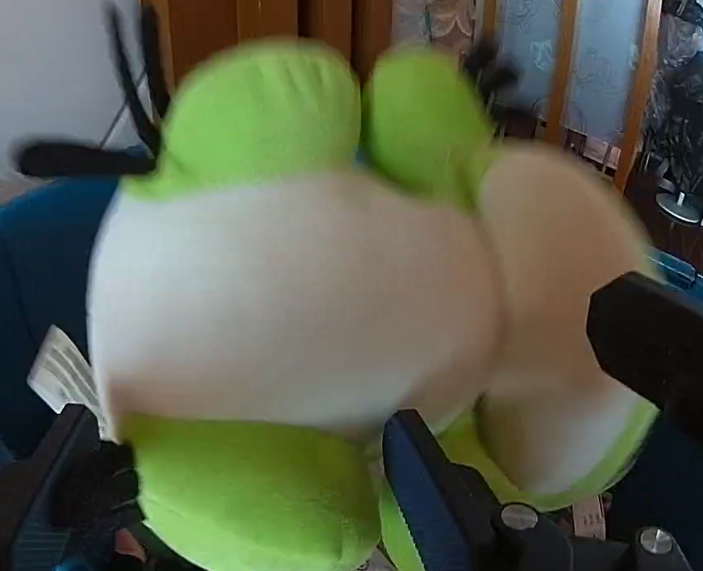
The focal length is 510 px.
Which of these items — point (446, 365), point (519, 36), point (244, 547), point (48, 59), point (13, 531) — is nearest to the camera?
point (13, 531)

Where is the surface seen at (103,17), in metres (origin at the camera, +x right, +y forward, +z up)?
(-0.309, 0.550, 0.360)

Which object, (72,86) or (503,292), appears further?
(72,86)

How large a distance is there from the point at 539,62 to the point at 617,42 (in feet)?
0.74

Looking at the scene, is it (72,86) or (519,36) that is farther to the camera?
(519,36)

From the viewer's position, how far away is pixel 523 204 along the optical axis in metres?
0.13

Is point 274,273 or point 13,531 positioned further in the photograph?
point 274,273

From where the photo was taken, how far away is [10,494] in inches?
2.68

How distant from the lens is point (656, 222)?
272.7 cm

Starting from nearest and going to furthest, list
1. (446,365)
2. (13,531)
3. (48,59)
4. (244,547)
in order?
(13,531), (244,547), (446,365), (48,59)

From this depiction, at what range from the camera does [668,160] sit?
9.717ft

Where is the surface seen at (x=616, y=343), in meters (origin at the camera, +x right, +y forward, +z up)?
(0.046, 0.079, -0.010)

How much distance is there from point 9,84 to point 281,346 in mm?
605

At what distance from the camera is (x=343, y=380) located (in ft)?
0.33

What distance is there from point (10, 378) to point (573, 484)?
1.452ft

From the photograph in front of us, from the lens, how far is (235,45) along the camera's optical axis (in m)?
0.64

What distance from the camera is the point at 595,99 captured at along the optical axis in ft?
3.75

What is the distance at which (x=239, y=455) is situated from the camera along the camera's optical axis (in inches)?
3.58

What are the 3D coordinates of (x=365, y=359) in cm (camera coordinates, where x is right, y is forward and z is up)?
(0.3, 10.3, -1.5)

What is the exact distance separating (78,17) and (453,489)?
2.222 feet

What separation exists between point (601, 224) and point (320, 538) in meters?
0.11

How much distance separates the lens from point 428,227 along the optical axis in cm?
11.4

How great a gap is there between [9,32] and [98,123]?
0.19m
